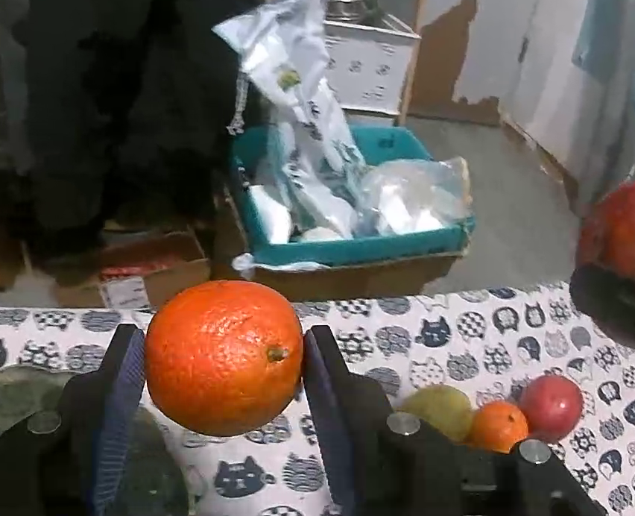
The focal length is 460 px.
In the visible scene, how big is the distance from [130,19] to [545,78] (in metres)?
1.78

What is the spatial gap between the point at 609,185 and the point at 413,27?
42.77 inches

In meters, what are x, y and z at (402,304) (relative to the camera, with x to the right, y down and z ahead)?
(0.093, 0.051, 0.491)

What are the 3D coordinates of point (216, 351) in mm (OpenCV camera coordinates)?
(-23, 22, 103)

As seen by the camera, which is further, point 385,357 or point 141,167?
point 141,167

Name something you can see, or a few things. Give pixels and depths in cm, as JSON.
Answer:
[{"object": "bowl", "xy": [141, 468], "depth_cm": 31.2}, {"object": "orange", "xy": [225, 356], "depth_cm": 10.3}]

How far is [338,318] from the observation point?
1.519 feet

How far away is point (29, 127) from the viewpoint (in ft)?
1.51

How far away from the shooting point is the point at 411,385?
44.5cm

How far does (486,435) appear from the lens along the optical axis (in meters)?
0.38

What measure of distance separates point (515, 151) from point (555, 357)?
1.52 m

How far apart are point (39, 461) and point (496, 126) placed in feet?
7.15

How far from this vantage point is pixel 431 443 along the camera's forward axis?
2.96 inches

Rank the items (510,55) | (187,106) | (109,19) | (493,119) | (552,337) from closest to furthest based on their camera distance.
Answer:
(109,19) < (552,337) < (187,106) < (510,55) < (493,119)

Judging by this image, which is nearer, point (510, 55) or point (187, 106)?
point (187, 106)

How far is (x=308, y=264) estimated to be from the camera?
59.4 centimetres

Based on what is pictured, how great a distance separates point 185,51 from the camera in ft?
1.74

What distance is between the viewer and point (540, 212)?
1490 mm
